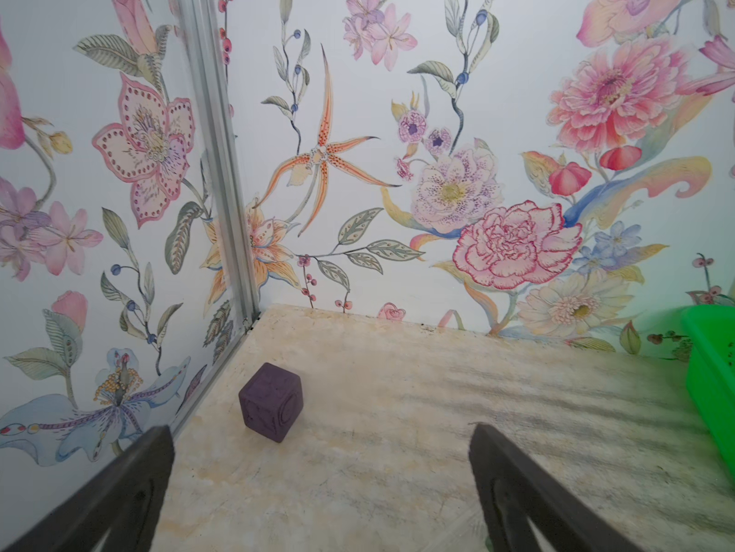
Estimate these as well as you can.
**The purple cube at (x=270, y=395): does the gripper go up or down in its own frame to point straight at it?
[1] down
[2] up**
[1]

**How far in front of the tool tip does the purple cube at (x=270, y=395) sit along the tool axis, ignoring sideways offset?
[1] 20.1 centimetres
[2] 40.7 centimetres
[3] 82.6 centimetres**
[1]

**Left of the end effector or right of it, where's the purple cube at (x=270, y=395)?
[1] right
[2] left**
[2]

